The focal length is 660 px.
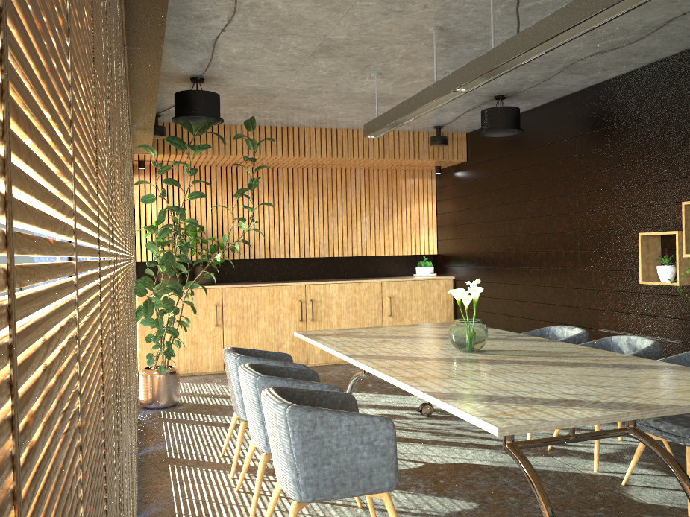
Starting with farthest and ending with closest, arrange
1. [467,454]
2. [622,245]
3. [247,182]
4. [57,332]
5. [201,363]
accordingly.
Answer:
[247,182], [201,363], [622,245], [467,454], [57,332]

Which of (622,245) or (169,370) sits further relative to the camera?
(169,370)

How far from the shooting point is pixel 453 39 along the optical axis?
18.4 ft

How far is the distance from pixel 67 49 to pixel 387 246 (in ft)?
34.2

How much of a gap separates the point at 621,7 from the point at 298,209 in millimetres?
7606

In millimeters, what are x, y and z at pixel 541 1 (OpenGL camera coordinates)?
(1431, 1874, -4808)

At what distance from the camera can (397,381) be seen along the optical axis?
3932mm

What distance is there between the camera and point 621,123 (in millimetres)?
6883

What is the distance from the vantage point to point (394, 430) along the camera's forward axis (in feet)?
11.3

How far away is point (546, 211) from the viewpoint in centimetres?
819

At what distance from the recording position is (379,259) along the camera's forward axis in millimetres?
11133

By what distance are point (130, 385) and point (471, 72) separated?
10.0 feet

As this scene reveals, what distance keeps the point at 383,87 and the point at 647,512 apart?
4868 millimetres

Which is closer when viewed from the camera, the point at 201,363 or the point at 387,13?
the point at 387,13

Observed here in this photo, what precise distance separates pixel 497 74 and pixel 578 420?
251 cm

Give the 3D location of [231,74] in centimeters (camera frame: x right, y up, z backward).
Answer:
(-112, 183, -657)

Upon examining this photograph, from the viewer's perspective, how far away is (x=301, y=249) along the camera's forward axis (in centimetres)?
1053

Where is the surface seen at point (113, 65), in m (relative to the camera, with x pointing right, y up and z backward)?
(-0.67, 0.56, -1.94)

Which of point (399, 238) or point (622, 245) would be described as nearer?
point (622, 245)

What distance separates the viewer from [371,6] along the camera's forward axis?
15.9 feet

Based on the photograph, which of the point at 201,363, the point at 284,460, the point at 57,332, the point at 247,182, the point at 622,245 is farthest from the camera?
the point at 247,182

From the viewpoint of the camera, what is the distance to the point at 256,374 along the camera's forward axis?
4.26 meters

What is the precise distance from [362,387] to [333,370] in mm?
1330
